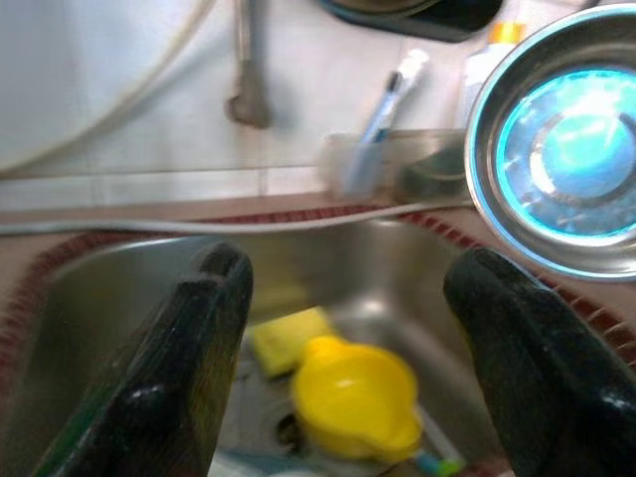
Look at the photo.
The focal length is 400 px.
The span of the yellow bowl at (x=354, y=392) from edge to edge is 11.6 cm.
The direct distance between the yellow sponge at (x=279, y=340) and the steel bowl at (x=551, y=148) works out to 33.9 cm.
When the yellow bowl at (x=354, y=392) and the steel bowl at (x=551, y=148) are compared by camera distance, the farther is the yellow bowl.
